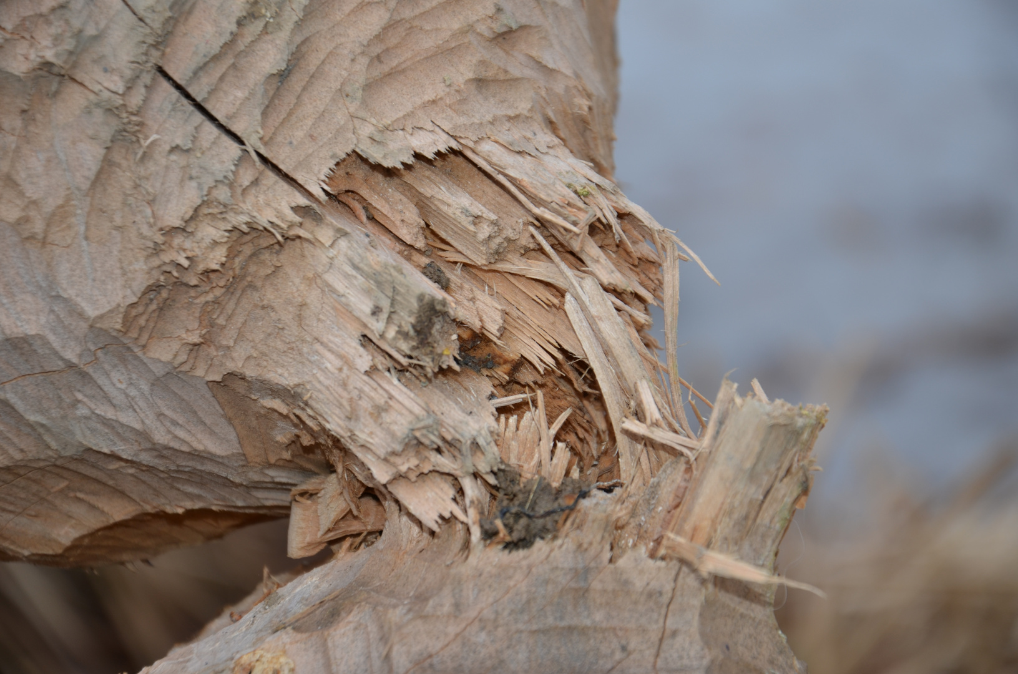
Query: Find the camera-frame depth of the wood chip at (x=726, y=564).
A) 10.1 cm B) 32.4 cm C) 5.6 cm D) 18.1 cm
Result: D
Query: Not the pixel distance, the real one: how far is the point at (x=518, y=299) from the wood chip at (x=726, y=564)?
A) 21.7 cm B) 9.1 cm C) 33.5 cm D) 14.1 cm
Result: B
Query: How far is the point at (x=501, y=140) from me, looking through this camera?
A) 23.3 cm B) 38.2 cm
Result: A
